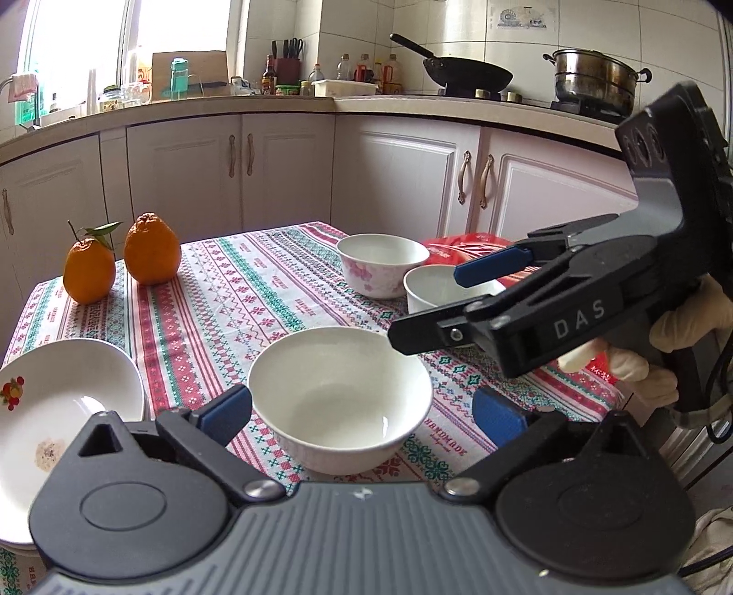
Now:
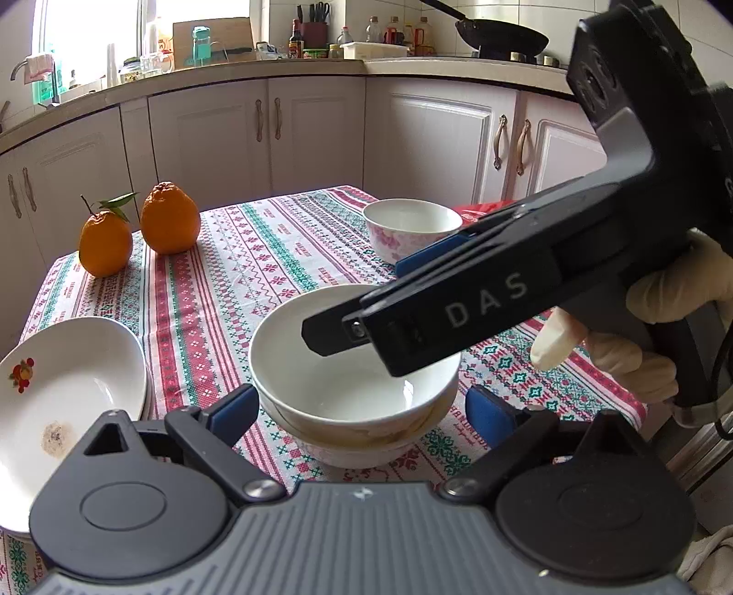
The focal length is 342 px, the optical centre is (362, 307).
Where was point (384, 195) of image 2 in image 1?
[353, 231]
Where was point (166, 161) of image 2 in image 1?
[141, 192]
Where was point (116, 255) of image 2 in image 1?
[99, 282]
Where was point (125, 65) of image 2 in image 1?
[105, 93]
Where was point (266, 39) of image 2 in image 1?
[240, 74]
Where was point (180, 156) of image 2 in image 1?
[155, 188]
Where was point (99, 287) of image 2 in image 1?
[82, 313]
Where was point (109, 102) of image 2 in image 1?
[88, 129]
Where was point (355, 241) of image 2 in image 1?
[328, 275]
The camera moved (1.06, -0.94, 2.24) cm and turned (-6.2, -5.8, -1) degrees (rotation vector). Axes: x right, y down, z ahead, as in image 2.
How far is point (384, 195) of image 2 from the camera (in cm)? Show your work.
Same point in image 1: (353, 231)
Lens distortion: small
Corrected for the turn = (353, 231) rotated by (6.2, 5.8, 1) degrees = (390, 191)
Disparity in x = 390 - 384 = 6 px, too small to triangulate
Depth ≈ 122.0 cm
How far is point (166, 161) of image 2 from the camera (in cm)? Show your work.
Same point in image 1: (141, 192)
Lens distortion: too large to triangulate
Depth ≈ 83.6 cm
